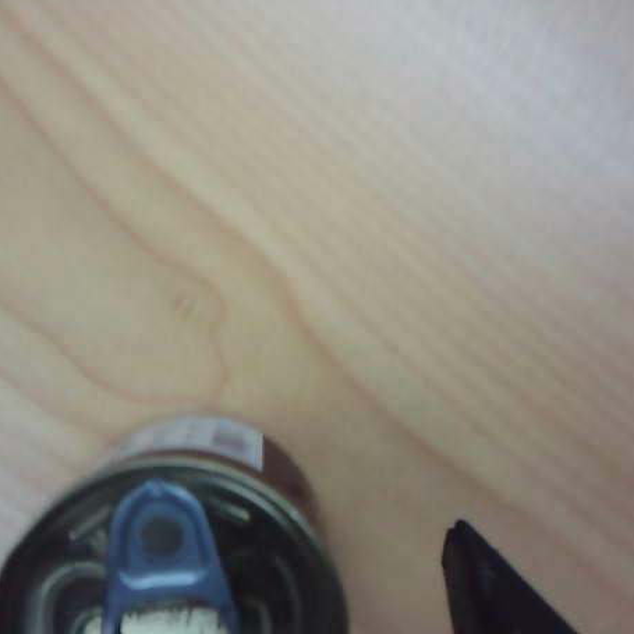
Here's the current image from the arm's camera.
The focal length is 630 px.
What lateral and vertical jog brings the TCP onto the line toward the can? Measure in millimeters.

3 millimeters to the left / 2 millimeters up.

